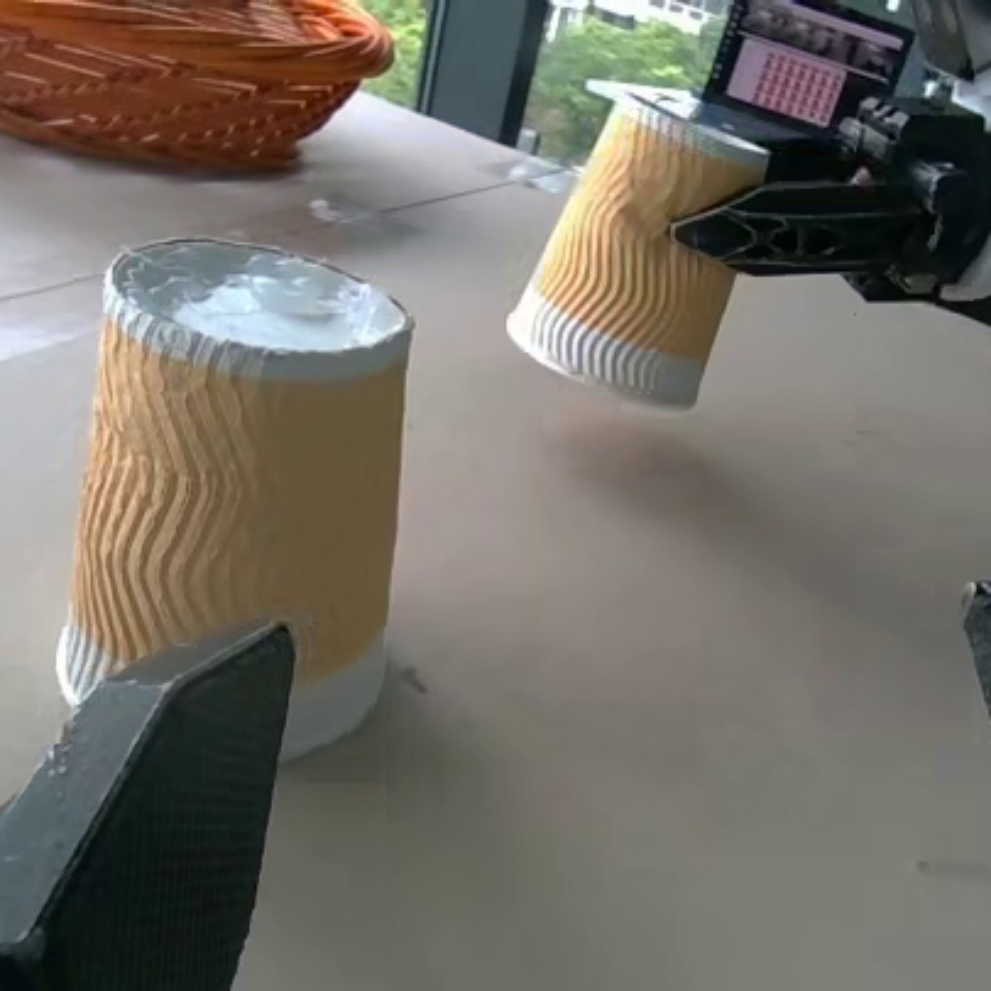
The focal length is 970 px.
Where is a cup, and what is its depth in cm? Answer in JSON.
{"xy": [253, 365], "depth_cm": 15.1}
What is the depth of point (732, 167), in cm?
30.2
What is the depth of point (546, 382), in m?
0.375
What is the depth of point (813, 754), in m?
0.232
